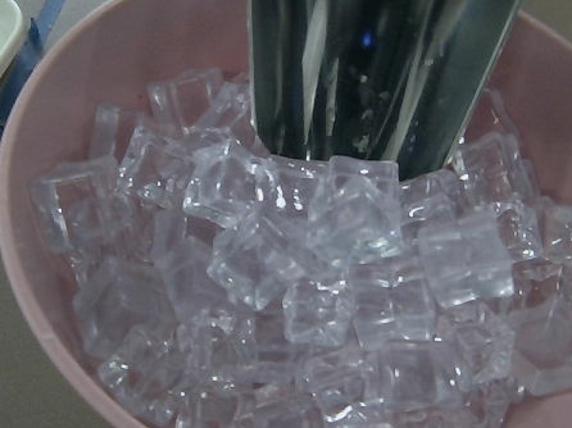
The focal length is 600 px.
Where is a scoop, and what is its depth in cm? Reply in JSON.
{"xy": [380, 27], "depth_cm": 18.7}
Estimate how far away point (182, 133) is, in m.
0.218
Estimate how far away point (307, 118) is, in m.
0.211
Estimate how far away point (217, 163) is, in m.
0.198
